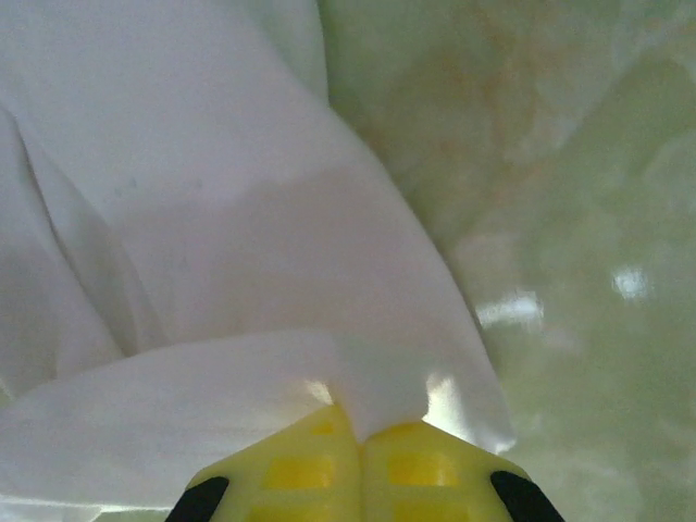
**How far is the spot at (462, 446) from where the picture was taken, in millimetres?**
Close to 71 millimetres.

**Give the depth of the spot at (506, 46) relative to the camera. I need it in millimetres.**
Looks like 123 millimetres.

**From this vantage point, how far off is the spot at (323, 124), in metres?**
Looks like 0.137 metres.

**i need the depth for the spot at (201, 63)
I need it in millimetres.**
Roughly 140 millimetres from the viewpoint.

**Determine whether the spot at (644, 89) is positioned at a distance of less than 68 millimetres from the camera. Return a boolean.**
False

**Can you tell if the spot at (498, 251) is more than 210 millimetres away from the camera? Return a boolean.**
False

